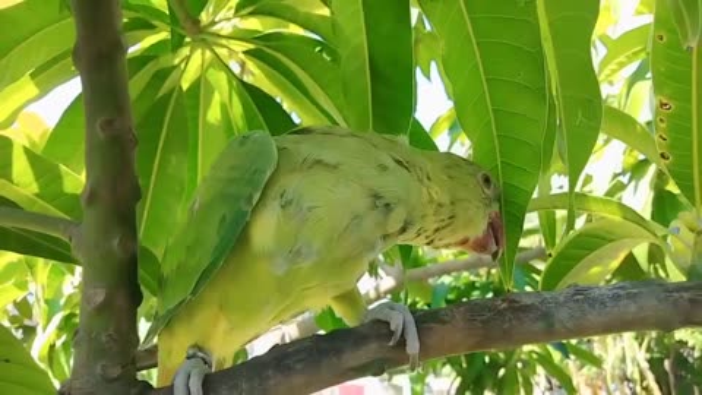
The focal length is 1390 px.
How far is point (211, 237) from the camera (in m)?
0.602
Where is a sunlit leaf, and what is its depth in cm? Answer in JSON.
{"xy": [593, 252], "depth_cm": 79.9}
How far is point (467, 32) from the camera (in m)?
0.633
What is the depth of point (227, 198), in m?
0.612
